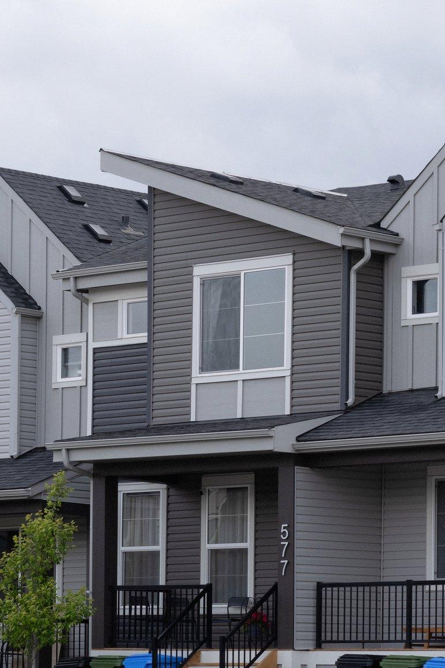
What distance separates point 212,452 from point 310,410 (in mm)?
1876

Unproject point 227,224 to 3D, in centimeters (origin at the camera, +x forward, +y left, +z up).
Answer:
(2723, -9, 173)

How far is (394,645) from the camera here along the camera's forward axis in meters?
24.7

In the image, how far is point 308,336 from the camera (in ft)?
85.3

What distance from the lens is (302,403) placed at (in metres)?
26.0

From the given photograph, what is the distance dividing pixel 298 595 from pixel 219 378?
425 cm

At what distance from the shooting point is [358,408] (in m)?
25.5

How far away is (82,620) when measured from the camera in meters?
25.1

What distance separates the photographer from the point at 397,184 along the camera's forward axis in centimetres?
2990

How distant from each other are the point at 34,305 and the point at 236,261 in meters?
5.65

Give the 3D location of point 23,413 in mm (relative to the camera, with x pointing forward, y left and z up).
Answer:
(30804, 3582, -1429)

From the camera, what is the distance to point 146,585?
27470 mm

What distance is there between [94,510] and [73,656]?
259 centimetres

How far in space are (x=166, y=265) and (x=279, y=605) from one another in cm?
643

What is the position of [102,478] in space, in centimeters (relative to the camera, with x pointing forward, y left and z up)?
(2649, 185, -224)

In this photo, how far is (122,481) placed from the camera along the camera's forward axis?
2859 centimetres

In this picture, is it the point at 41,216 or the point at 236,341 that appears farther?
the point at 41,216

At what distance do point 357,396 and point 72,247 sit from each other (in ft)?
25.5

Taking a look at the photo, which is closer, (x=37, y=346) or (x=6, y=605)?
(x=6, y=605)

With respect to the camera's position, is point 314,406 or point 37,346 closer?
point 314,406

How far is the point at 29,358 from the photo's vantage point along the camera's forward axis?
31047mm
